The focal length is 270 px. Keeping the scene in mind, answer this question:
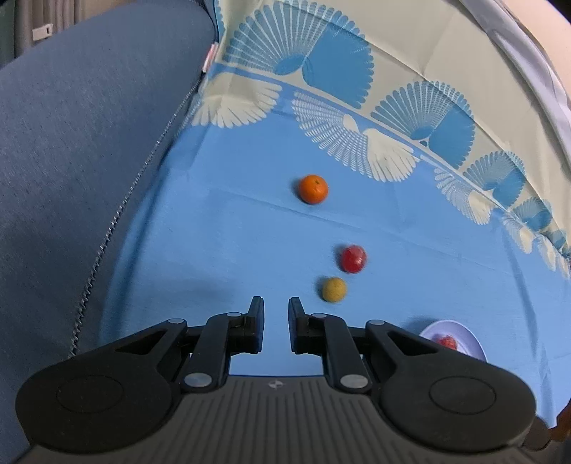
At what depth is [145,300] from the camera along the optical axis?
216 mm

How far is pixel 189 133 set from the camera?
13.52 inches

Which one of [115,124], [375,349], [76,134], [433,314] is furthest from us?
[433,314]

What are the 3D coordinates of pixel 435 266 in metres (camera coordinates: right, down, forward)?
(0.248, 0.043, 0.365)

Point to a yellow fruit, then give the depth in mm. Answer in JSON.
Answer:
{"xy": [334, 289], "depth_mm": 272}

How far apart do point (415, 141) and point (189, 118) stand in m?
0.451

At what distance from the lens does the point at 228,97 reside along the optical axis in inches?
16.18

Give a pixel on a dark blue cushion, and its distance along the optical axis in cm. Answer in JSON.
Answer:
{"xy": [89, 143], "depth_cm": 14.6}

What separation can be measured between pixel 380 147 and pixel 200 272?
0.402 metres

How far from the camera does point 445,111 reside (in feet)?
1.409

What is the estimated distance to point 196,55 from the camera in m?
0.296

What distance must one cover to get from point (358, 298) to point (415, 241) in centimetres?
15.7

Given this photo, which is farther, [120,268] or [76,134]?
[120,268]

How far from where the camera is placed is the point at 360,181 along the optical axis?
0.402 meters

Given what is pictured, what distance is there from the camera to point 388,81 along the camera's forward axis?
15.85 inches

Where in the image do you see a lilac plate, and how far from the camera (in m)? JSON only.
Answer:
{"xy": [471, 343], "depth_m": 0.287}

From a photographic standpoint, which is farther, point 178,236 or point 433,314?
point 433,314

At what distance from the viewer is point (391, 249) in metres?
0.352

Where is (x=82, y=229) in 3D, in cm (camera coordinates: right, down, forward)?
(-14.1, -0.7, 15.4)

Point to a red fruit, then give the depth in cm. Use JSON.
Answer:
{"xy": [352, 259], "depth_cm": 29.9}

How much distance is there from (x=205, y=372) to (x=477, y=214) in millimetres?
662
